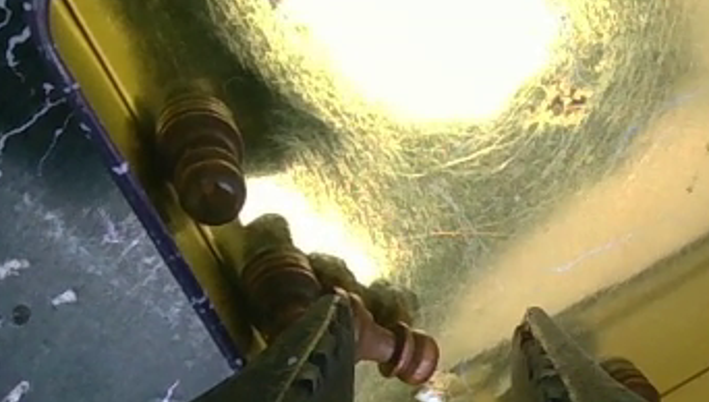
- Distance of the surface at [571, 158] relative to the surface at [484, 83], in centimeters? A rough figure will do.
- I'd say 3 centimeters.
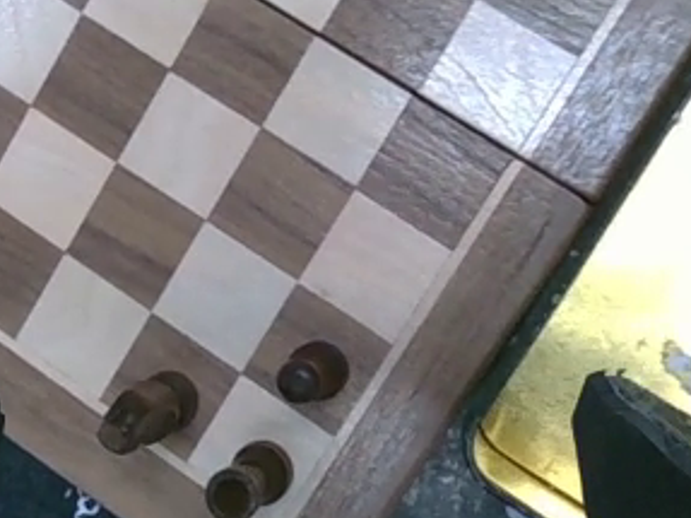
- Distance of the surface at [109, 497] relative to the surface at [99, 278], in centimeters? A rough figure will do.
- I'd say 6 centimeters.
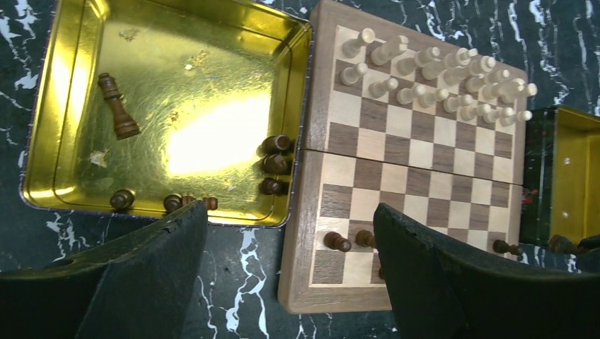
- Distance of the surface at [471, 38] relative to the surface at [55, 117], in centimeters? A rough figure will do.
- I'd say 44 centimeters.
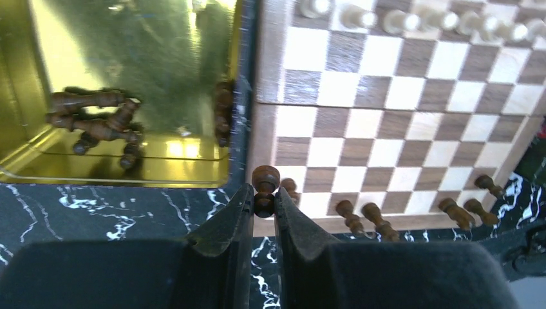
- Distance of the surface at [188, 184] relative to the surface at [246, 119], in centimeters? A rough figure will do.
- I'd say 7 centimeters.
